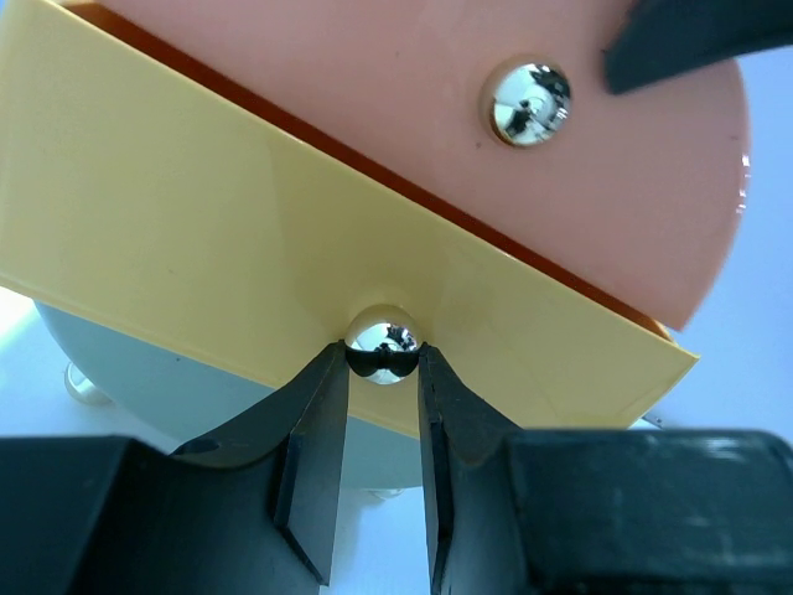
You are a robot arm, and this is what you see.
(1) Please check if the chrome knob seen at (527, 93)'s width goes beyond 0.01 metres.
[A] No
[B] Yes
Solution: B
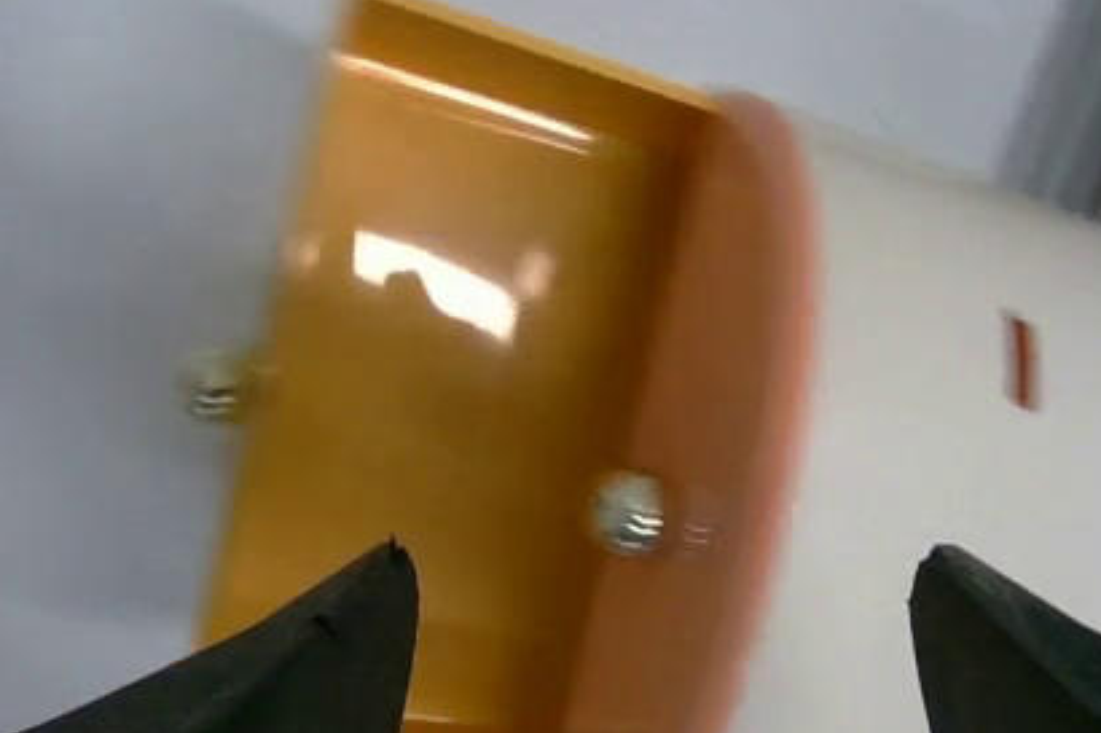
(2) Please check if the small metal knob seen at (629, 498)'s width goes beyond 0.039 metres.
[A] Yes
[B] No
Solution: B
